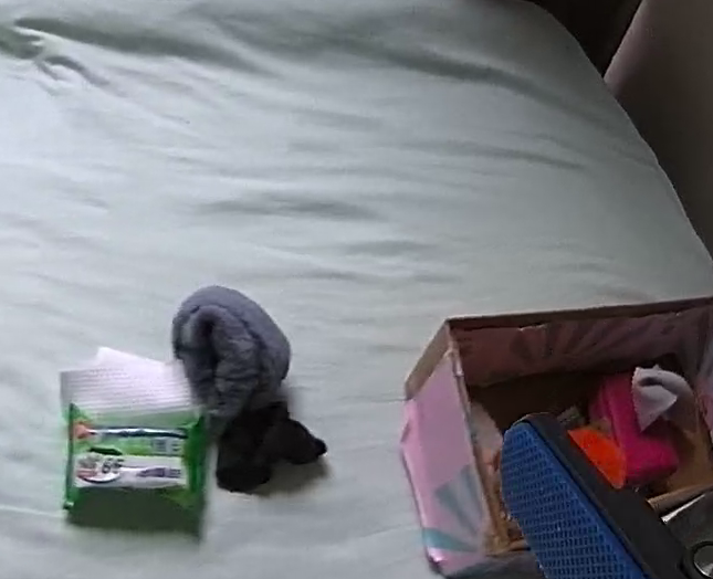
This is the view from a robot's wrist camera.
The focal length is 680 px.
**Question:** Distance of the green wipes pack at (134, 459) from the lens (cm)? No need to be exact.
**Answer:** 46 centimetres.

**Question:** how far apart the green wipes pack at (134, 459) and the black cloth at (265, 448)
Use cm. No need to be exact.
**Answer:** 10 centimetres.

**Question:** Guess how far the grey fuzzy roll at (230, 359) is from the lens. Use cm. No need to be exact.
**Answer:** 50 centimetres.

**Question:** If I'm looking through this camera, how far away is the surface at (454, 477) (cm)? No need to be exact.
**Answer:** 49 centimetres.

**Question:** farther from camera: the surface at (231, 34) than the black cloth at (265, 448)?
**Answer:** Yes.

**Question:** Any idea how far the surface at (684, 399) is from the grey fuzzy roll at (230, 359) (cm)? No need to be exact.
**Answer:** 43 centimetres.

